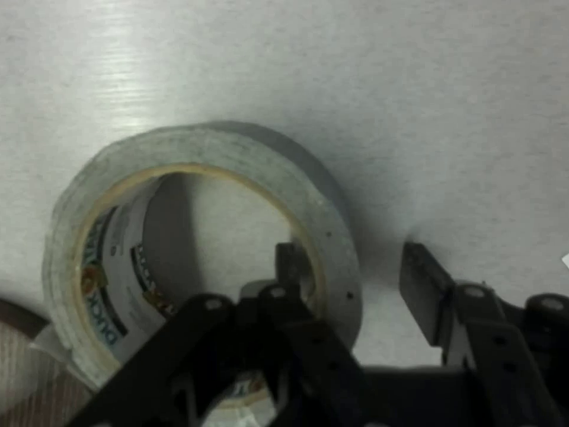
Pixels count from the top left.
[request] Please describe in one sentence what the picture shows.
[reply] A black robotic gripper is positioned over a roll of grey duct tape resting on a light grey surface, with a brown, striped object partly visible in the lower left corner.
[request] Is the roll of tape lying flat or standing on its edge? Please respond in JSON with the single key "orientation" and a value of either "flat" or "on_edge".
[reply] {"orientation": "flat"}
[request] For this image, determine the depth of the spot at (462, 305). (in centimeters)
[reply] Its depth is about 11.9cm.
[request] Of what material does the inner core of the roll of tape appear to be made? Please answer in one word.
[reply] Cardboard
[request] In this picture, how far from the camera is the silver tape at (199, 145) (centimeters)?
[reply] Somewhere near 11.4cm.
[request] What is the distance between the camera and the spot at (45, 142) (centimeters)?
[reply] Roughly 17.2cm.
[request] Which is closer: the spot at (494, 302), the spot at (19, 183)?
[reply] Closer: the spot at (494, 302)
